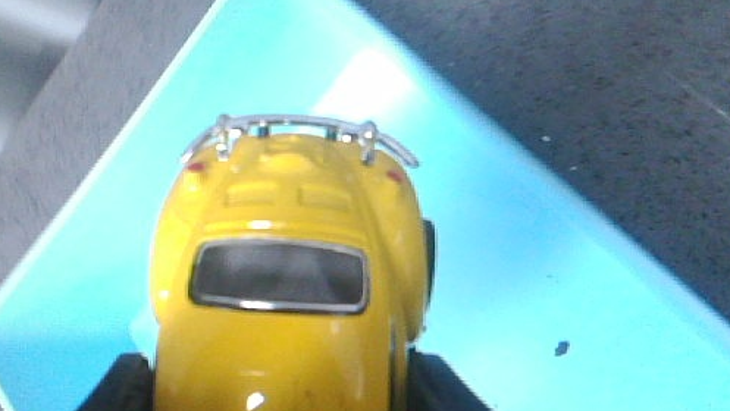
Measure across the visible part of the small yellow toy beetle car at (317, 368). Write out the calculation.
True size: about 3.6 cm
Edge pixels: (155, 364), (406, 371)
Apparent size = sqrt((406 - 155)^2 + (371 - 364)^2) = 251 px
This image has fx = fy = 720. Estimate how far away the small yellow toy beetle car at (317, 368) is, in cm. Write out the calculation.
Distance from the camera = focal length * true size / apparent size = 720 * 3.6 / 251 = 10.3 cm
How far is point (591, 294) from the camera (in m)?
0.30
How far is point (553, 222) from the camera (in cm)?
31.4
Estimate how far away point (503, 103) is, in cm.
33.5
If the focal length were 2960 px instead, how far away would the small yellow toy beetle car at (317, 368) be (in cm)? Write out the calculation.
Distance from the camera = focal length * true size / apparent size = 2960 * 3.6 / 251 = 42.5 cm
